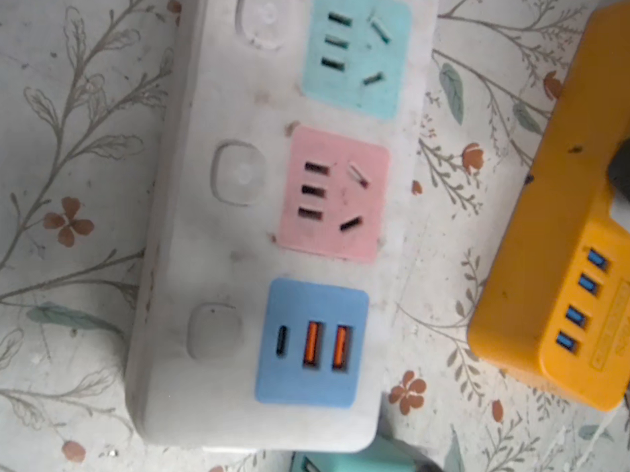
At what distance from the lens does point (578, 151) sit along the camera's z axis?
21.1 centimetres

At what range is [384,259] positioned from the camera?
5.97 inches

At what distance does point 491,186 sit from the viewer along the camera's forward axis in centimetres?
21.4

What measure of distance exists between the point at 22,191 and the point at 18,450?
0.076 meters

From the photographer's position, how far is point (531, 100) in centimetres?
22.4

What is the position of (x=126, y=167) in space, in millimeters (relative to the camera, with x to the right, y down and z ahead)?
(-61, -21, 137)

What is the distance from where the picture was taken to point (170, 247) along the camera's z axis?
0.382 feet

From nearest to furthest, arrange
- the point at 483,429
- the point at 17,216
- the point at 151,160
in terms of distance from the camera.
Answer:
the point at 17,216
the point at 151,160
the point at 483,429

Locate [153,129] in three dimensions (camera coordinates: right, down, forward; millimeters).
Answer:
(-53, -33, 141)

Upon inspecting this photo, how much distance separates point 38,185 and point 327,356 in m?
0.101

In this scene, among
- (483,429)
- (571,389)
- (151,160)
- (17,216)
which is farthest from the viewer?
(483,429)

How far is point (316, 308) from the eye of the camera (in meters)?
0.140

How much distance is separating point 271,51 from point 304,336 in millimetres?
78

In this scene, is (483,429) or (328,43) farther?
(483,429)

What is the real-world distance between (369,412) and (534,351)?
0.071 meters

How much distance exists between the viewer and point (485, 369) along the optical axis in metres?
0.217

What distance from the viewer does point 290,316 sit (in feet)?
0.446

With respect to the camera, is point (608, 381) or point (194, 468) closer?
point (194, 468)

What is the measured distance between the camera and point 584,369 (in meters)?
0.197

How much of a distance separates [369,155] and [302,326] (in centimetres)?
5.3

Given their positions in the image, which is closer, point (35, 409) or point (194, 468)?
point (35, 409)

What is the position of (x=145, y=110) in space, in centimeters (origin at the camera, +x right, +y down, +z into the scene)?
(-5.5, -3.9, 13.9)

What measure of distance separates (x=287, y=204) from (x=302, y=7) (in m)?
0.053
